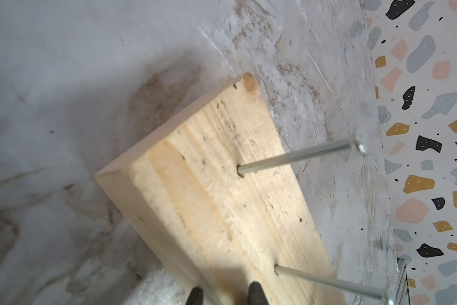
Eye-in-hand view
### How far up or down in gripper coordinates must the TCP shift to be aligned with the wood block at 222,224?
1.2 inches up

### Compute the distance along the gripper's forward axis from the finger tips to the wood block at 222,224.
0.3 inches

